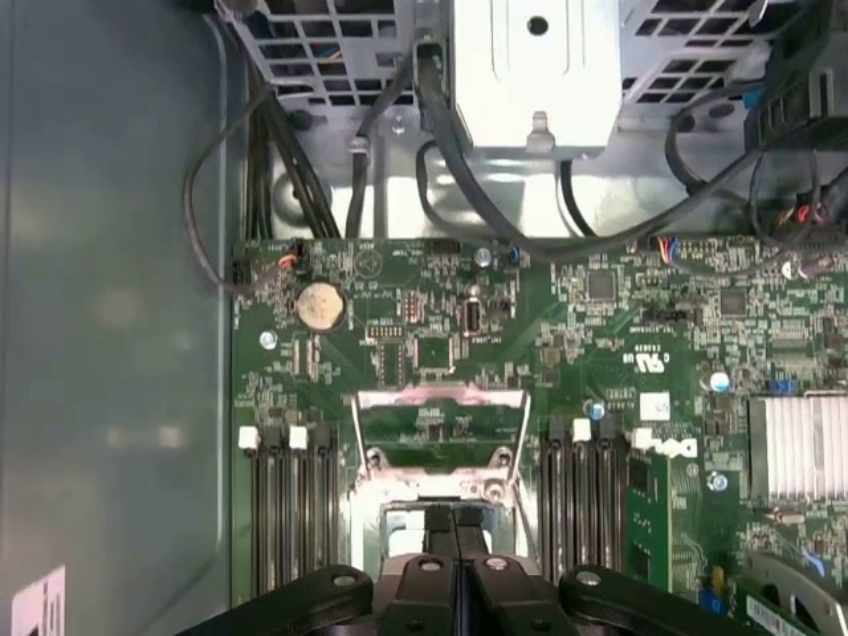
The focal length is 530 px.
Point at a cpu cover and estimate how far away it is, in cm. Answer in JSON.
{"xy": [414, 396], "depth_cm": 22.7}
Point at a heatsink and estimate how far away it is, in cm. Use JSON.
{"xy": [795, 444], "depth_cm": 21.7}
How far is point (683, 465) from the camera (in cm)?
22.7
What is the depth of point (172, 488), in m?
0.182
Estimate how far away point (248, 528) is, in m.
0.225
